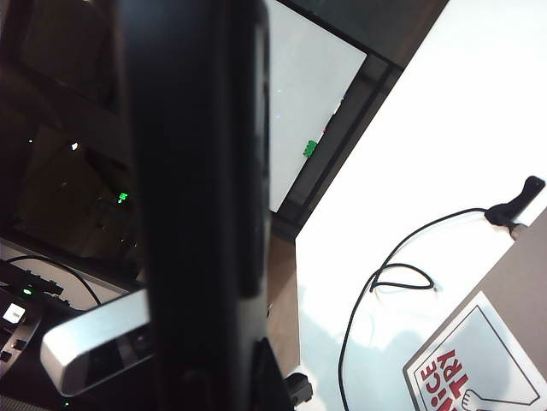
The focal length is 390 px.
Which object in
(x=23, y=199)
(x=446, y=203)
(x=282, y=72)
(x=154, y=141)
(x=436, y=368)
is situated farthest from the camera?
(x=23, y=199)

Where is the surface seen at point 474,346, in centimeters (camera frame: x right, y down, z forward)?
(13.2, 9.6, 26.4)

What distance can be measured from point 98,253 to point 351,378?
356.3cm

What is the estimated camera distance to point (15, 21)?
2.734 metres

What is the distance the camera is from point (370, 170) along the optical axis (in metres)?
0.642

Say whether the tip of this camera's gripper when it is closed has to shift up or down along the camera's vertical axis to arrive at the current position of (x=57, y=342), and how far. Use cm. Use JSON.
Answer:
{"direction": "down", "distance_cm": 2.0}

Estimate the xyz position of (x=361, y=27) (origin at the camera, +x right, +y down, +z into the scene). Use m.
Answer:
(0.537, -1.132, 2.510)

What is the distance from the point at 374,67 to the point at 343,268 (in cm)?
229.5

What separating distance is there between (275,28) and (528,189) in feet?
8.097

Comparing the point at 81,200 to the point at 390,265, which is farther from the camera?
the point at 81,200

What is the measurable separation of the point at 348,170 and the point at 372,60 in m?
2.052

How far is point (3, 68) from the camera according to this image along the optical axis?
285.3 centimetres

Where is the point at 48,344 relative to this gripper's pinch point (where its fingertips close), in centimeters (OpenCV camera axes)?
(-8.6, 2.0, 6.4)

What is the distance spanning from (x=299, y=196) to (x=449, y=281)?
256.7cm

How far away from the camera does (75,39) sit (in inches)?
109.30

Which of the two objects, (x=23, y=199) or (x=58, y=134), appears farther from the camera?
(x=23, y=199)

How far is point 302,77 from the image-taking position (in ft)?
8.482

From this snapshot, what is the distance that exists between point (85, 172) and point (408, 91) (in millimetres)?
3128

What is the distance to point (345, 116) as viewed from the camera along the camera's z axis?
2678 mm

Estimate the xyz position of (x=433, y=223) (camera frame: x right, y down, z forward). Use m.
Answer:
(0.163, 0.020, 0.408)

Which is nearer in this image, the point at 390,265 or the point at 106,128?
the point at 390,265

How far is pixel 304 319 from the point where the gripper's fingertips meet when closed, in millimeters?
536

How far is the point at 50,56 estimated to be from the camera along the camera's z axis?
9.245 ft

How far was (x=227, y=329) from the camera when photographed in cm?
6.3

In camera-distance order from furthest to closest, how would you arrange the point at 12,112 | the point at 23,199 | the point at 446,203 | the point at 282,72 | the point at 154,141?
1. the point at 23,199
2. the point at 12,112
3. the point at 282,72
4. the point at 446,203
5. the point at 154,141

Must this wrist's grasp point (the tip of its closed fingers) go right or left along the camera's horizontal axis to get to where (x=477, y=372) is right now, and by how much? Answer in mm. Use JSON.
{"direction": "right", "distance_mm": 137}

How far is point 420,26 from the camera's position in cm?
250.2
